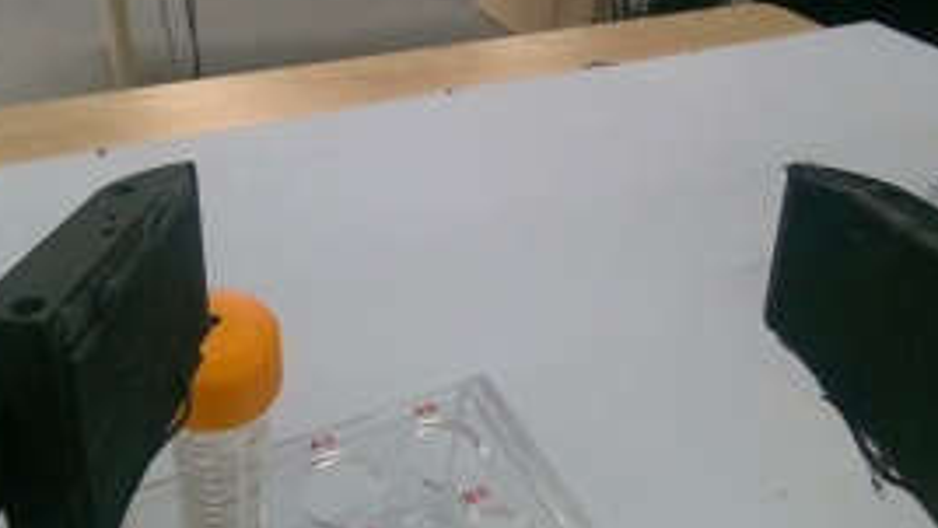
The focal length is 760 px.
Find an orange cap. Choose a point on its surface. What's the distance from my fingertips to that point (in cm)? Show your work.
Where the fingertips would meet: pixel (472, 245), depth ~ 11.4 cm
Orange cap: pixel (236, 379), depth ~ 11.1 cm
Forward = object depth - fingertip depth = 11.1 - 11.4 = -0.3 cm
Right of the fingertips ~ -3.5 cm
Down from the fingertips ~ 1.9 cm
Straight-line distance = sqrt(forward**2 + right**2 + down**2) = sqrt((-0.3)**2 + (-3.5)**2 + 1.9**2) = 4.0 cm
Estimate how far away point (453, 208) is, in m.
0.36
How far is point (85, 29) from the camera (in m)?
2.19
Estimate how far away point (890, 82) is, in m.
0.52
